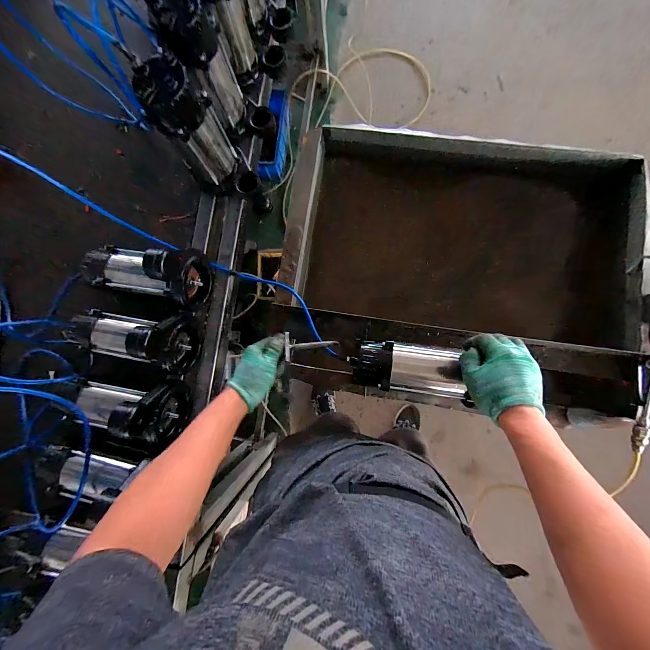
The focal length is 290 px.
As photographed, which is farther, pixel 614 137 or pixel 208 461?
pixel 614 137

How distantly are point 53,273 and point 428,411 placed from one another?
1.44 m

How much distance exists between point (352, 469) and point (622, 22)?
2.27 metres

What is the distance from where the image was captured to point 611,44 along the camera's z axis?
1.36 meters

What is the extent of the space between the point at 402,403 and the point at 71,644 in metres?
1.21

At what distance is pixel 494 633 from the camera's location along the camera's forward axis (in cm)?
21.4

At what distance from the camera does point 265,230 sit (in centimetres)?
149.7

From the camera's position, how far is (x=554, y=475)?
1.043ft

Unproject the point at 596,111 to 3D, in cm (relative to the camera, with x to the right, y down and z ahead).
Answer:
(136.4, -107.2, 146.0)

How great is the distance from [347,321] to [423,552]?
42.3 cm

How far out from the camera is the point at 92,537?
315mm

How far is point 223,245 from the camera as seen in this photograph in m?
0.66

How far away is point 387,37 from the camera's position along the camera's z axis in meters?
1.60

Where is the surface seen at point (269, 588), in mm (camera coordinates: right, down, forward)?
(-41, 194, 213)

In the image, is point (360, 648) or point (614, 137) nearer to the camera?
point (360, 648)

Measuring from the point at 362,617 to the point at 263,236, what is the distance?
1486 millimetres

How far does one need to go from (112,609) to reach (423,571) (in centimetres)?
27.1

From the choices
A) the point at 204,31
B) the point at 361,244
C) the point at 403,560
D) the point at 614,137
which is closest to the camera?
the point at 403,560

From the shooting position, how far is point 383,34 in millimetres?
1594

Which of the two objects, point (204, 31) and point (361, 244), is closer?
point (204, 31)

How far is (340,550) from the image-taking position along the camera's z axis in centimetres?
26.5

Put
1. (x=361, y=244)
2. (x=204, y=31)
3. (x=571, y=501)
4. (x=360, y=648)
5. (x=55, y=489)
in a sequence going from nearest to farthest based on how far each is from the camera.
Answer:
1. (x=360, y=648)
2. (x=571, y=501)
3. (x=204, y=31)
4. (x=55, y=489)
5. (x=361, y=244)

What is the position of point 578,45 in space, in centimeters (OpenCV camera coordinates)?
(125.1, -138.1, 143.5)
